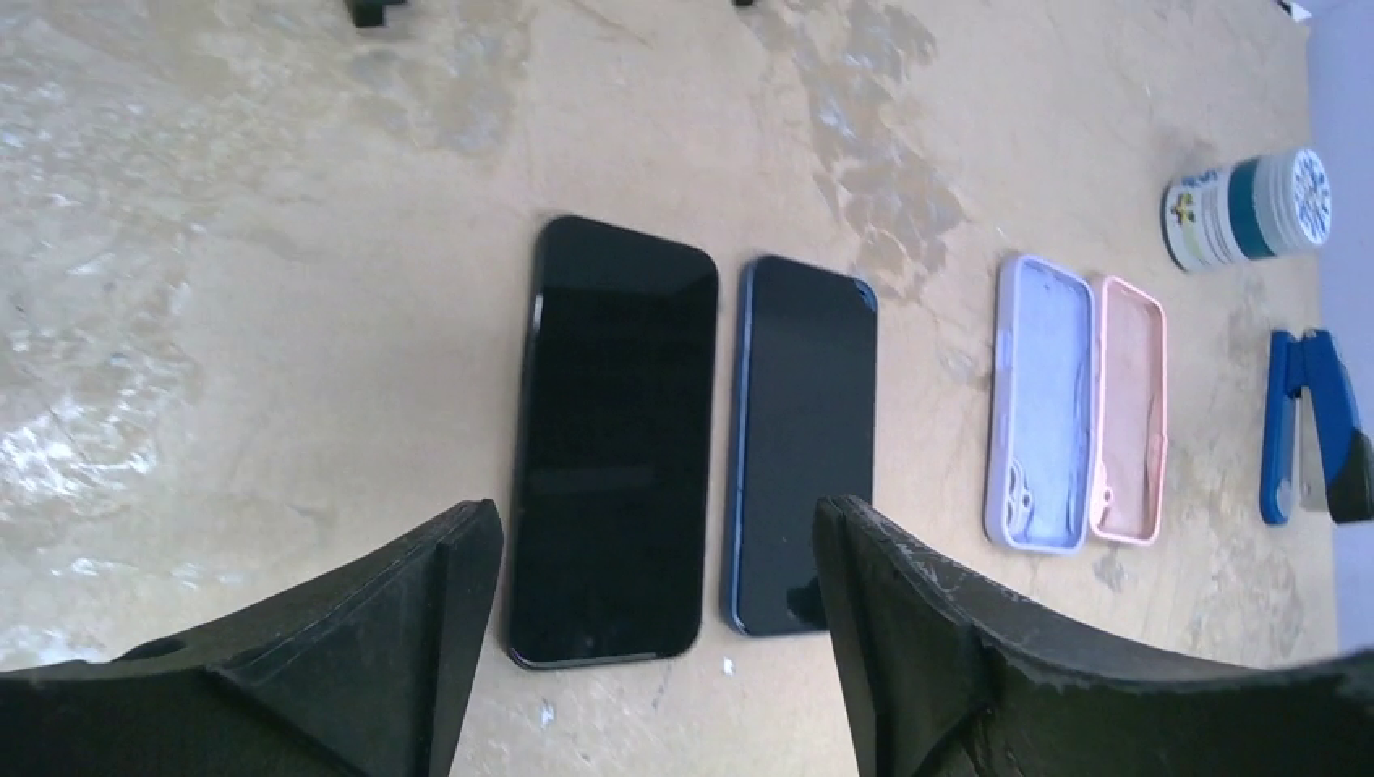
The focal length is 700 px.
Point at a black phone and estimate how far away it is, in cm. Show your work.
Position in the image: (613, 439)
Edge pixels: (601, 662), (626, 229)
Span in the image = √((626 - 601)² + (662 - 229)²) = 434 px
Real span ≈ 14.7 cm
Depth = focal length × real span / span in the image = 700 × 14.7 / 434 = 23.7 cm
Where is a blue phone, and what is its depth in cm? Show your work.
Position in the image: (804, 442)
Edge pixels: (790, 634), (813, 267)
Span in the image = √((813 - 790)² + (634 - 267)²) = 368 px
Real span ≈ 14.5 cm
Depth = focal length × real span / span in the image = 700 × 14.5 / 368 = 27.6 cm
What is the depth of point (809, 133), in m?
0.298
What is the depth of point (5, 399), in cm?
16.1
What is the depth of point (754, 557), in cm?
25.8
